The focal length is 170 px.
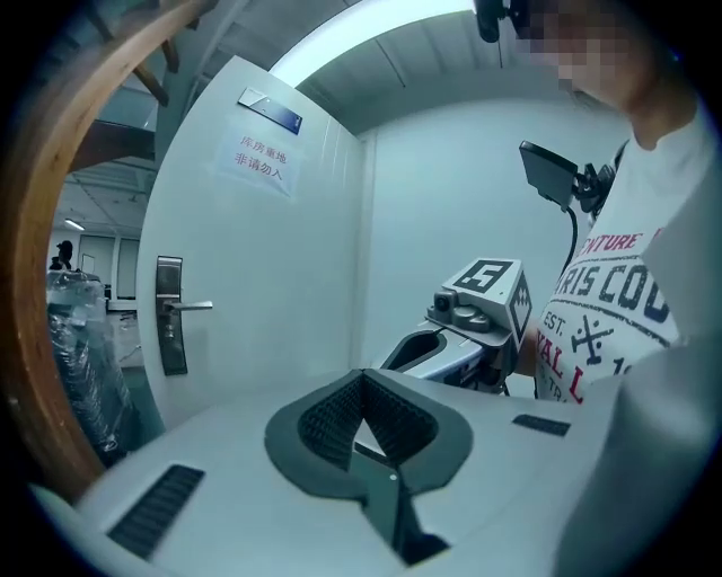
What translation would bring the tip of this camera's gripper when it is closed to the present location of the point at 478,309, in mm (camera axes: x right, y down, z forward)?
(98, -35, 27)

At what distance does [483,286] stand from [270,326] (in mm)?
654

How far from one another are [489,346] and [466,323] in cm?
2.8

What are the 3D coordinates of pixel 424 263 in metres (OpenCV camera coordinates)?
(0.309, -0.126, 0.804)

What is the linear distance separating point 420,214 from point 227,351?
1015 millimetres

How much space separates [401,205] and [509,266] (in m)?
0.85

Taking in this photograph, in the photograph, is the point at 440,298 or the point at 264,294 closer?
the point at 440,298

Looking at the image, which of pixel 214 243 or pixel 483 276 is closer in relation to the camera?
pixel 483 276

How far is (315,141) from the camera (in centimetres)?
65.9

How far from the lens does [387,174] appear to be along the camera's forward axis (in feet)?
2.95

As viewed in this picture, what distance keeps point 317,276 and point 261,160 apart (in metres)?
0.53

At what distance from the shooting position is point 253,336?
0.54 meters

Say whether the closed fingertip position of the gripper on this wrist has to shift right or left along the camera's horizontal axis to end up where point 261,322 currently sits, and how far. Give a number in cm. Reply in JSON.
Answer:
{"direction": "left", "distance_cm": 37.1}

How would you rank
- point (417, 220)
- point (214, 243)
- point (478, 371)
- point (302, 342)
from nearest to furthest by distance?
point (478, 371) < point (214, 243) < point (302, 342) < point (417, 220)

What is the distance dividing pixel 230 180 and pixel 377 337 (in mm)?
946

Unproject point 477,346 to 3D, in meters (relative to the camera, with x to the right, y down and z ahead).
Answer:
(0.094, 0.047, 0.119)

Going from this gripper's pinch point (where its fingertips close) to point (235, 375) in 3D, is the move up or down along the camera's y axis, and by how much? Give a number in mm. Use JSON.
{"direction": "down", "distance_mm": 251}

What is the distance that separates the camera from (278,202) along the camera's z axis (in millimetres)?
573

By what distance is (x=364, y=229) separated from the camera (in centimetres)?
95.5

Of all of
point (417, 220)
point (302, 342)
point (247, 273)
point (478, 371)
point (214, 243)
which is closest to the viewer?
point (478, 371)

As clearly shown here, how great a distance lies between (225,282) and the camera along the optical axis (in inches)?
17.94

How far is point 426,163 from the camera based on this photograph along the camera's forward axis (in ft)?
2.59

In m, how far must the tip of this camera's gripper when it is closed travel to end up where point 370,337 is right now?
0.85

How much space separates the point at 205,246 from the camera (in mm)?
399

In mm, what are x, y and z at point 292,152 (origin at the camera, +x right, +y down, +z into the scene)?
(-292, -579, 582)

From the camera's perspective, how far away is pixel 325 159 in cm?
72.4
